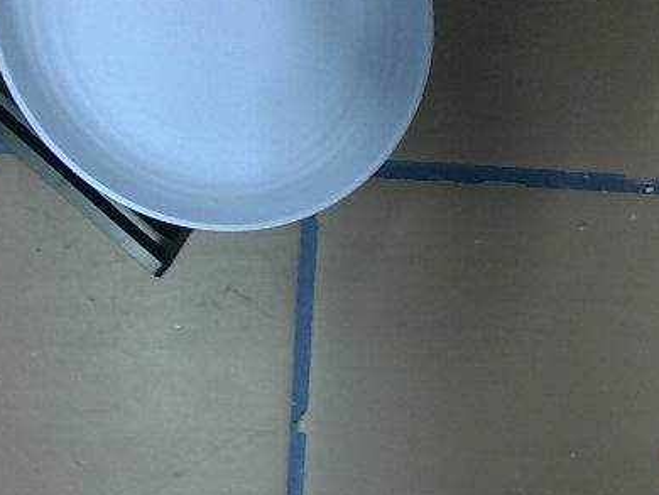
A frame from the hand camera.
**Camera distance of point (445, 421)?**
18.6 in

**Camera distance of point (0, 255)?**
17.0 in

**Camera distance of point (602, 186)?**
17.7 in

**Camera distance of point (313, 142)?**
15.8 in

